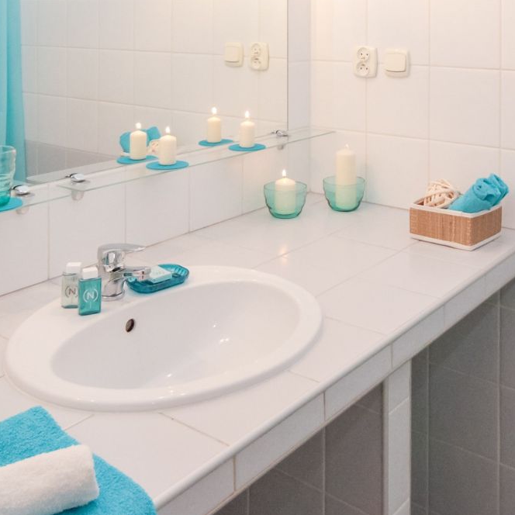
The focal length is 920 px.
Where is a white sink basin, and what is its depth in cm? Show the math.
Location: (164, 341)
Endpoints: (6, 371), (319, 314)
Apparent size = sqrt((319 - 6)^2 + (371 - 314)^2) = 318 px
Real size ≈ 54.1 cm
Distance = focal length * real size / apparent size = 920 * 54.1 / 318 = 156.5 cm
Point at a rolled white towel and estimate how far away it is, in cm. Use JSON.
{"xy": [6, 496], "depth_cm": 97.3}
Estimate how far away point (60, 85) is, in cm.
170.7
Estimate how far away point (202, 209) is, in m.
2.026
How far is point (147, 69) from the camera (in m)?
1.921
